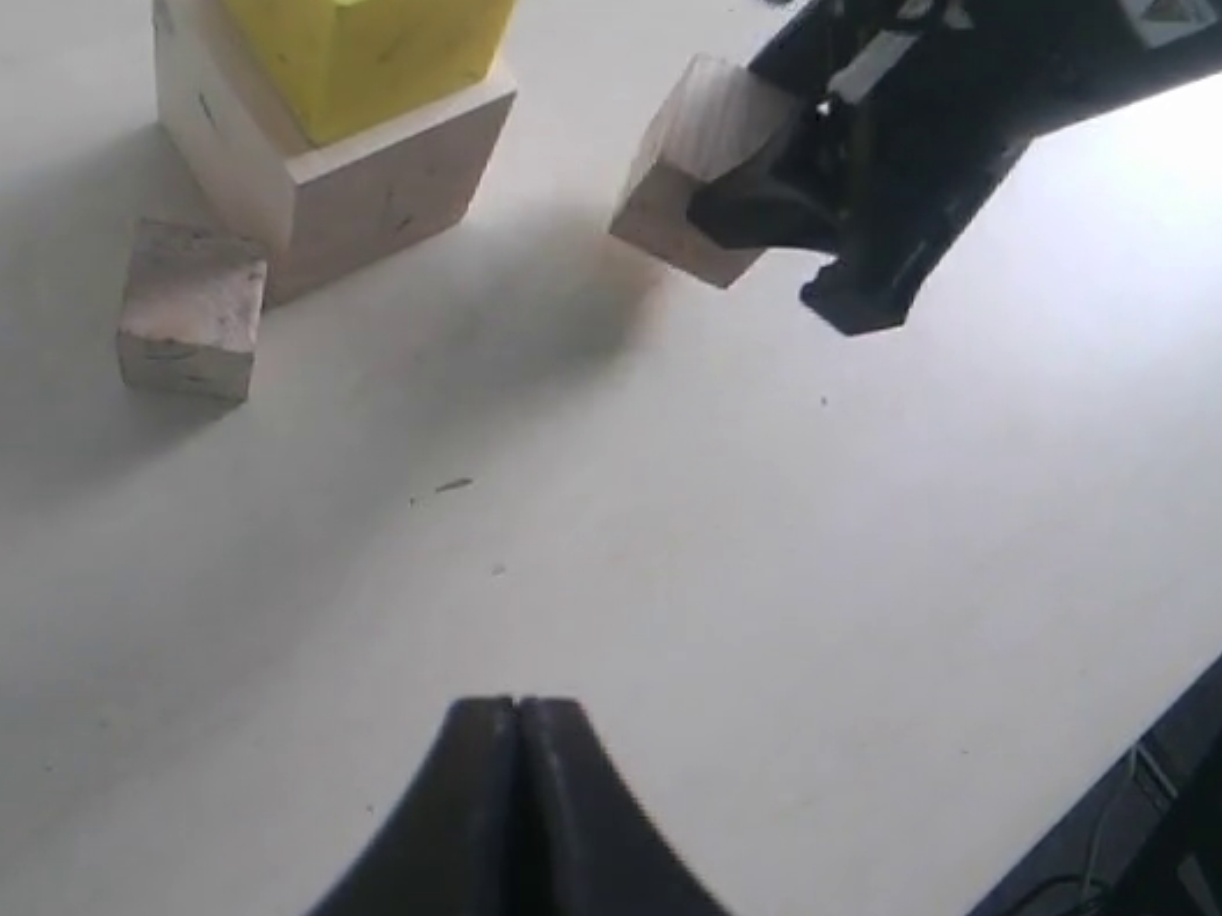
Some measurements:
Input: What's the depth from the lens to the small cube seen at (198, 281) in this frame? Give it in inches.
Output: It's 13.5 inches away.
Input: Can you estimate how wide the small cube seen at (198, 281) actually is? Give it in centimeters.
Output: Just about 3.9 centimeters.
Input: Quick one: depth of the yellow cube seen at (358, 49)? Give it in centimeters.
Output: The camera is 28.8 centimeters from the yellow cube seen at (358, 49).
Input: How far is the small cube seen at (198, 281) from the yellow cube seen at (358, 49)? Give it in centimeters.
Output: Roughly 9.2 centimeters.
